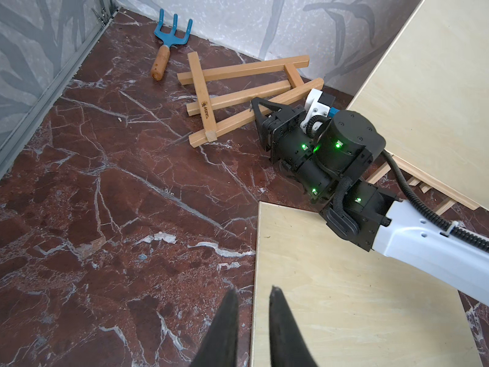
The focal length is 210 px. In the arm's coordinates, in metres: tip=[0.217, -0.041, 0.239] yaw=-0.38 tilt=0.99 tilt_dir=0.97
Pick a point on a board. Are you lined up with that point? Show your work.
Board: at (378, 314)
Going straight down, the gripper lands at: (202, 298)
Offset right in the image ≈ 0.300 m
Offset up in the image ≈ -0.025 m
Image right, in the arm's axes = (cos(yaw), sin(yaw)) = (cos(-0.38), sin(-0.38)) = (0.929, -0.371)
Image up, in the arm's axes = (-sin(yaw), cos(yaw)) = (0.371, 0.929)
Move = offset right × image right + offset up × image up = 0.300 × (0.929, -0.371) + (-0.025) × (0.371, 0.929) = (0.269, -0.135) m
Target = tip + move = (0.217, -0.041) + (0.269, -0.135) = (0.486, -0.176) m
Distance to move = √(0.269² + (-0.135)²) = 0.301 m
Lined up (within 0.02 m)? 0.301 ≥ 0.02, so no
